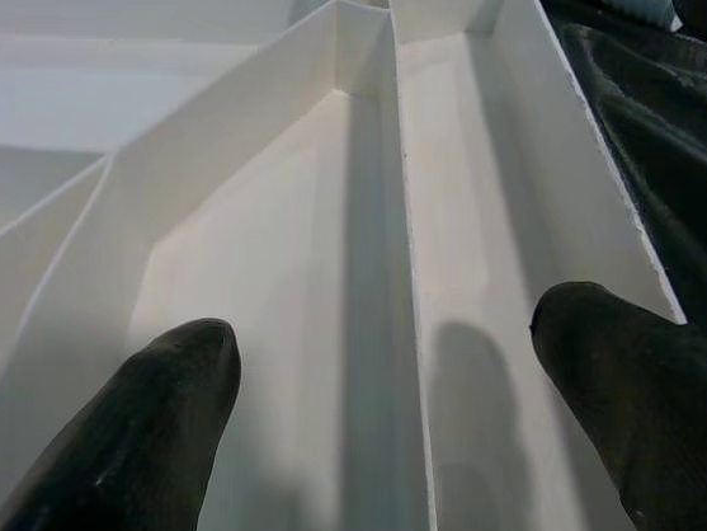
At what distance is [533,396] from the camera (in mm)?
124

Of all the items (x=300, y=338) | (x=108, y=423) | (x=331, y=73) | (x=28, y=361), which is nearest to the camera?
(x=108, y=423)

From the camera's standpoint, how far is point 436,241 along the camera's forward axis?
15.6 cm

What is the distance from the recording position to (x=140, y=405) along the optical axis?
0.066 metres

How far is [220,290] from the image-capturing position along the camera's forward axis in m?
0.144

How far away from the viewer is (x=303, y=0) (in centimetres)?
19.0

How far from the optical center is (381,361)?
0.430ft

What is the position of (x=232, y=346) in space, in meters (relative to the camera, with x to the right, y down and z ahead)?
(-0.023, 0.015, 0.098)

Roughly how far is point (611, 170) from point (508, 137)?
0.070 metres

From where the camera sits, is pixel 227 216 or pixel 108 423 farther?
pixel 227 216

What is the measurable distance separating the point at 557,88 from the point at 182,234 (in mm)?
122

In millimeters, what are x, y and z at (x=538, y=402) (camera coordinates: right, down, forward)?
(44, 32, 123)

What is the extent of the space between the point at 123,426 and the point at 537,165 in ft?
0.493

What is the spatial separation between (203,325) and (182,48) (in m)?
0.153

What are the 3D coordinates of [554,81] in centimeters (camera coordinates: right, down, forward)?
(6.2, -5.7, 16.1)

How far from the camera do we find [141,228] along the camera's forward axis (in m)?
0.141

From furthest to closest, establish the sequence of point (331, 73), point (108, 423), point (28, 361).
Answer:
point (331, 73)
point (28, 361)
point (108, 423)

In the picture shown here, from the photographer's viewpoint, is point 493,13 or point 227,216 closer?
point 227,216

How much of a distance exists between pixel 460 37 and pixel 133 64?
0.447 ft

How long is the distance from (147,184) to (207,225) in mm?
26

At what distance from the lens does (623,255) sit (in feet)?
0.378

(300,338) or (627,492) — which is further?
(300,338)

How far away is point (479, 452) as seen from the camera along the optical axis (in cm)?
11.5
